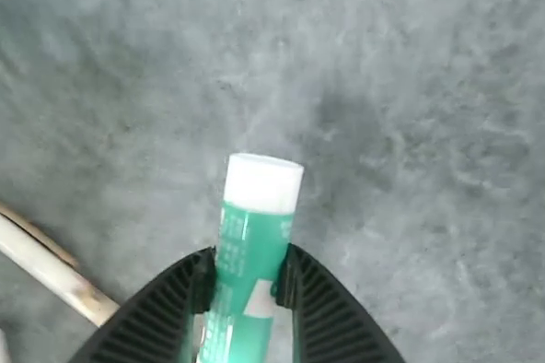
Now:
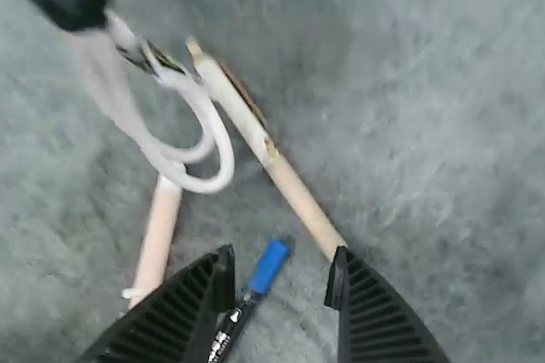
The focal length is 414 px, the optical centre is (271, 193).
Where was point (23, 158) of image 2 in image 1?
out of view
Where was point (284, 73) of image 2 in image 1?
[77, 184]
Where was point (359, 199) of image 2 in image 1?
hidden
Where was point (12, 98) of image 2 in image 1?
out of view
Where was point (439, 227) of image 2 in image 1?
hidden
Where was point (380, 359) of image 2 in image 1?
on the gripper
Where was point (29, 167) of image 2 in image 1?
out of view
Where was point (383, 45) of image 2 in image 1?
[194, 121]
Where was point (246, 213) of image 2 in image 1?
hidden
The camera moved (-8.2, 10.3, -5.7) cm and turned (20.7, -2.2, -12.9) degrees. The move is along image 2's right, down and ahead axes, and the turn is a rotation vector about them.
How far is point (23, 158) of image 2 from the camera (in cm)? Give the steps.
Match in image 1: out of view, so can't triangulate
Depth ≈ 22.5 cm
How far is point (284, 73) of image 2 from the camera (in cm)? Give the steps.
Match in image 1: (77, 184)
Lens distortion: small
Corrected for the turn = (77, 184) rotated by (-20.7, 2.2, 12.9) degrees = (79, 293)
Parallax in y = 293 - 73 = 220 px
Pixels from centre = 293 - 193 = 100 px
Depth = (focal length × move down - pixels from centre × move ahead) / parallax = (414 × 10.3 - 100 × (-5.7)) / 220 = (4264.2 - (-570)) / 220 = 4834.2 / 220 = 22.0 cm
